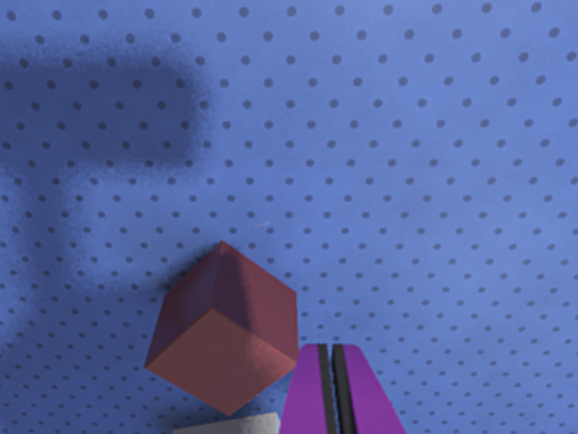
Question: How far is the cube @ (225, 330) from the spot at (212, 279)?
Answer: Estimated: 19 mm.

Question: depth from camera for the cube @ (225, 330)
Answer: 170 mm, roughly.

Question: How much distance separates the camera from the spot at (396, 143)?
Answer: 178 mm or so.

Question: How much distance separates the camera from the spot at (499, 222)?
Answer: I'd say 196 mm.

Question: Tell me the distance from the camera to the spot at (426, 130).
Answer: About 176 mm from the camera.

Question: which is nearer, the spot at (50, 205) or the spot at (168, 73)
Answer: The spot at (168, 73) is closer.

